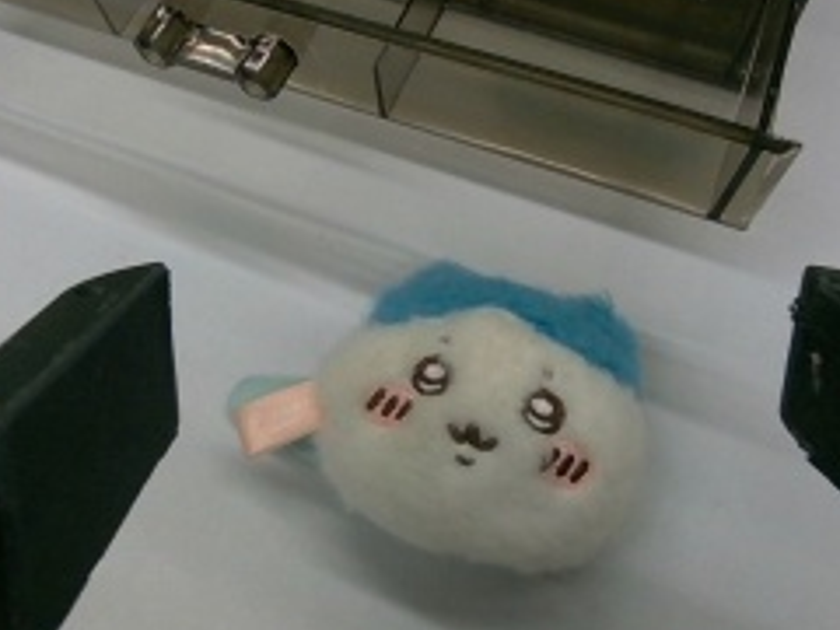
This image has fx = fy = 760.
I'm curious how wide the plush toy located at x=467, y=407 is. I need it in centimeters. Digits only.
6.3
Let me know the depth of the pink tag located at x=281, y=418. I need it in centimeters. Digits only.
14.7
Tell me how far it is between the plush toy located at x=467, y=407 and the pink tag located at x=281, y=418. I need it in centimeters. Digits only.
3.8
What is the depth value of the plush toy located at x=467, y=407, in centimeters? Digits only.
13.1
